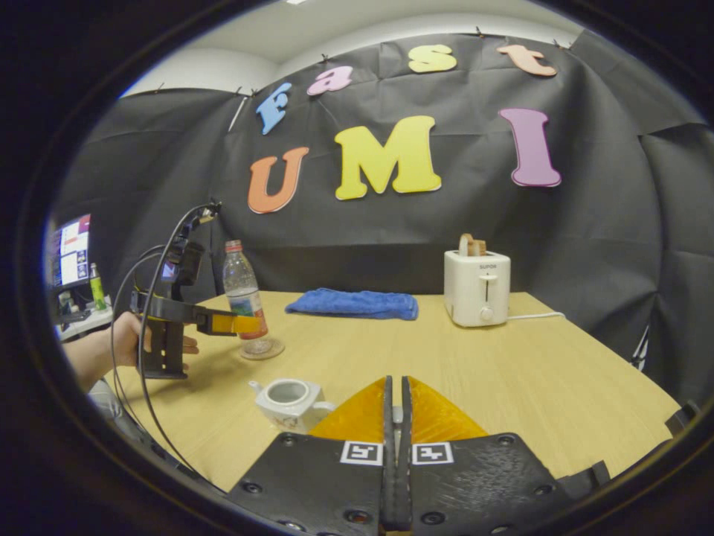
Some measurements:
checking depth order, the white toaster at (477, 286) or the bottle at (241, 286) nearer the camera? It's the bottle.
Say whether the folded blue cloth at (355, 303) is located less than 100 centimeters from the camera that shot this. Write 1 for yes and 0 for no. 1
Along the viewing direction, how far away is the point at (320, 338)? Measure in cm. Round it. Around 47 centimeters.
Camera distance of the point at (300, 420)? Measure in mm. Its depth is about 167 millimeters.
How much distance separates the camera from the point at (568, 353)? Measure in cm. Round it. Depth: 25 centimeters.
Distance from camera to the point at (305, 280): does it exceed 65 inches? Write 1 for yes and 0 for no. 0
